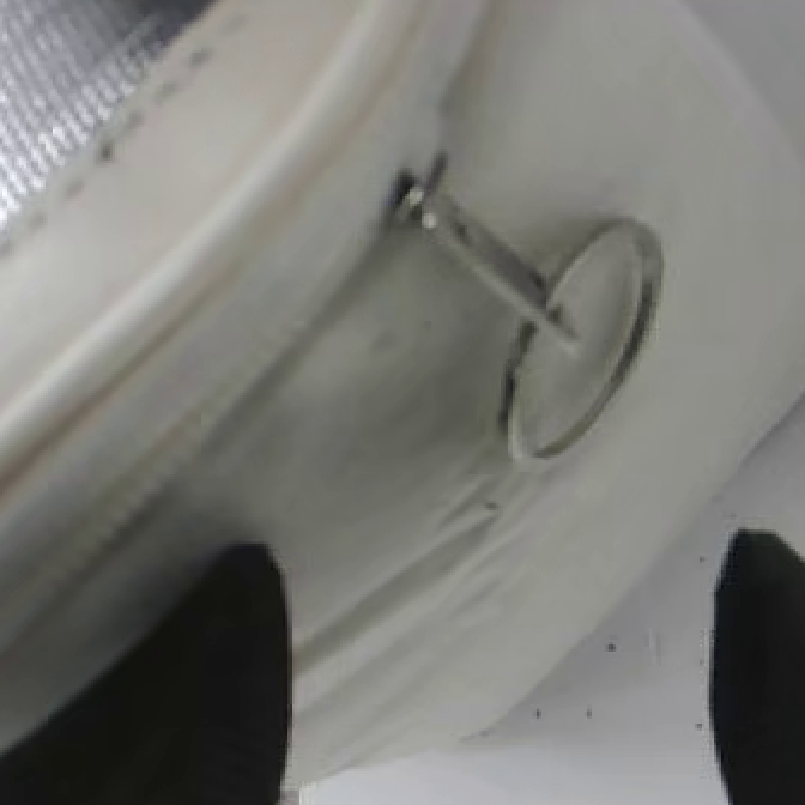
Figure out the distance from the fingertips to the bag @ (128, 286). [m] Format: JSON
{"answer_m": 0.056}
